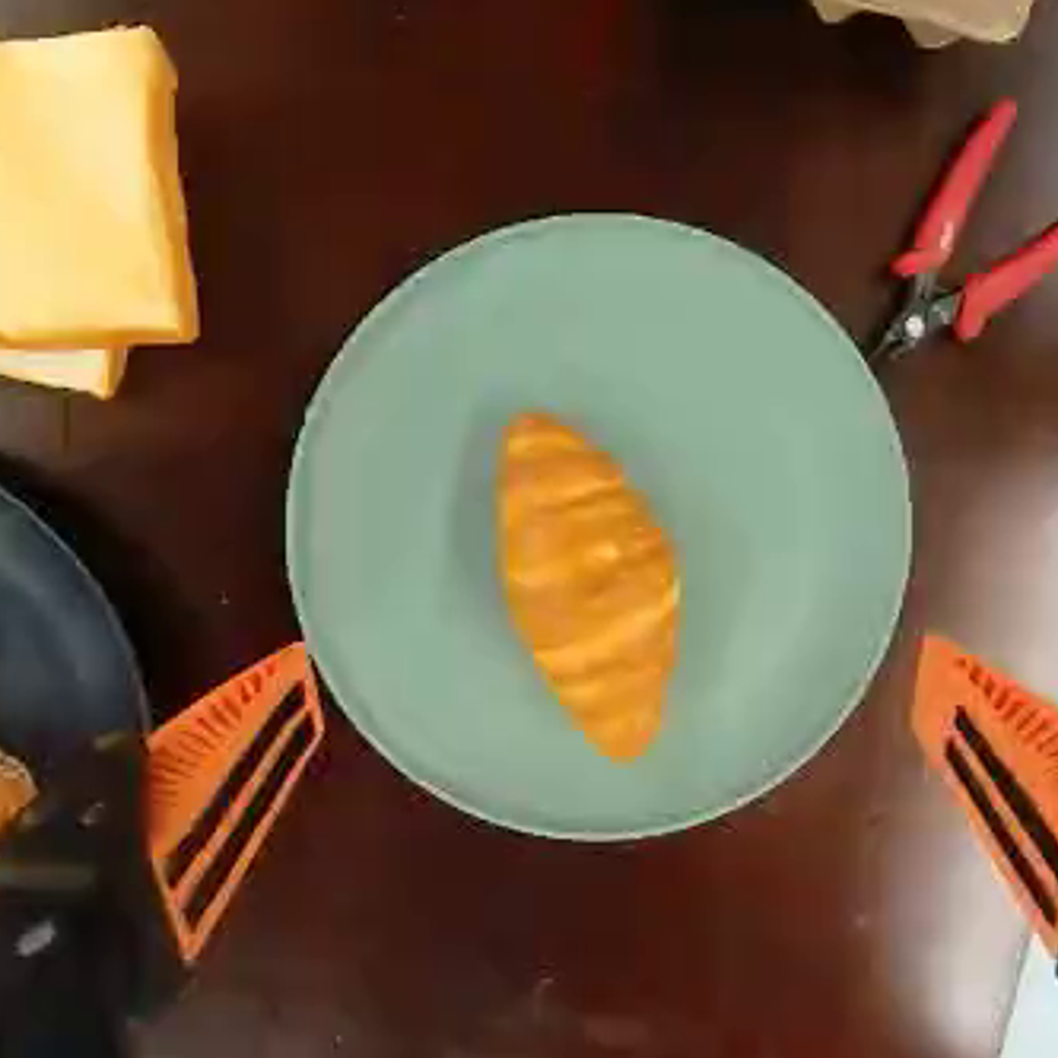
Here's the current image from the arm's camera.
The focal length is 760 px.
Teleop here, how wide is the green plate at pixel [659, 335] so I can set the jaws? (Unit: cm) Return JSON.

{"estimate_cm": 25.9}

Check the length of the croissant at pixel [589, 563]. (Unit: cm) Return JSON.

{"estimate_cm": 12.4}

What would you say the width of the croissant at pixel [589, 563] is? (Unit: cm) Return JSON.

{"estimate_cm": 6.7}

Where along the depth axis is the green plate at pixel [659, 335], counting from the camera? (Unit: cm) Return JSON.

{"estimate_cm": 32.5}

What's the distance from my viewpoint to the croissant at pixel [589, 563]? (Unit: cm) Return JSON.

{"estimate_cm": 28.5}

